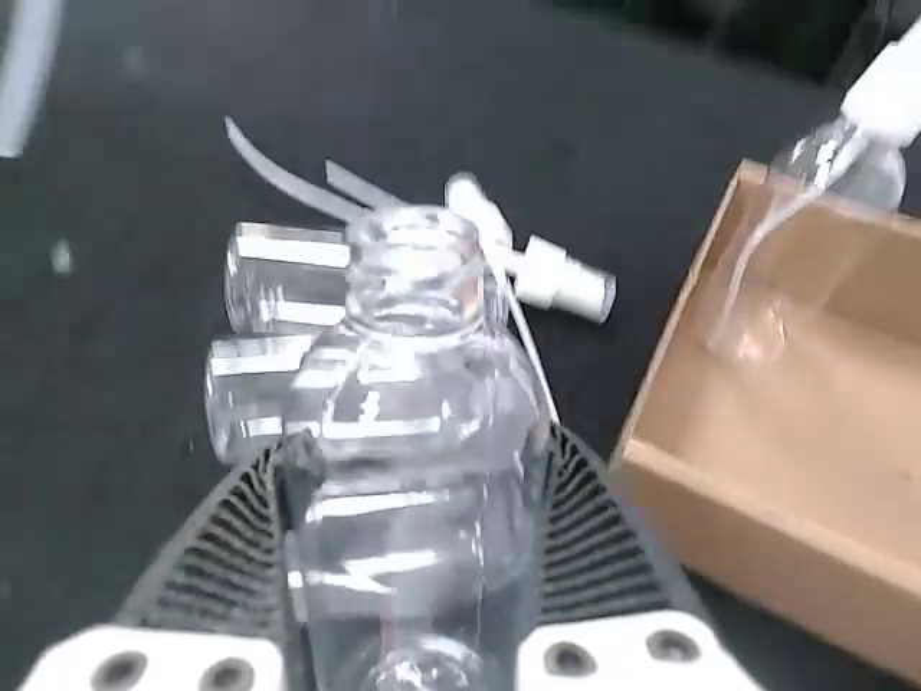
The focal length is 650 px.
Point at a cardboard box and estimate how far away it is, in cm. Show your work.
Position in the image: (774, 471)
Opposite edges: (754, 601), (906, 219)
Span in pixels = √((906 - 754)² + (601 - 219)²) = 411 px
Real span ≈ 15.4 cm
Distance from the camera = focal length · real span / span in pixels = 650 · 15.4 / 411 = 24.4 cm
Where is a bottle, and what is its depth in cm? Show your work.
Position in the image: (420, 406)
Opposite edges: (315, 449), (546, 449)
Span in pixels = 546 - 315 = 231 px
Real span ≈ 3.8 cm
Distance from the camera = focal length · real span / span in pixels = 650 · 3.8 / 231 = 10.7 cm
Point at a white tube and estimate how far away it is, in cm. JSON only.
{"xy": [30, 51], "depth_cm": 39.4}
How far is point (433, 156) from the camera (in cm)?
33.6
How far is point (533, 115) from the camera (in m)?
0.354
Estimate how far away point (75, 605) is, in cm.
21.5
